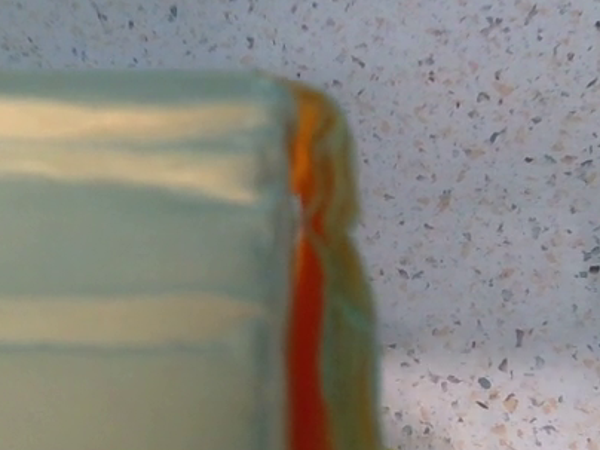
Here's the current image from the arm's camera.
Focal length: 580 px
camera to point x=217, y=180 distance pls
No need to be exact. approximately 16 cm
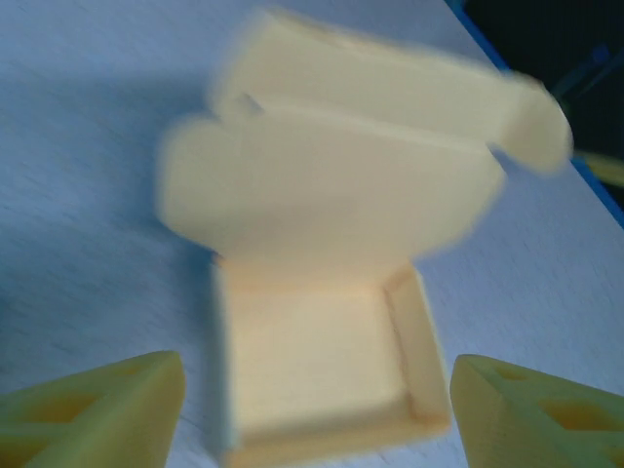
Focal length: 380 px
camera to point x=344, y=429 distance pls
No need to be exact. approximately 25 cm
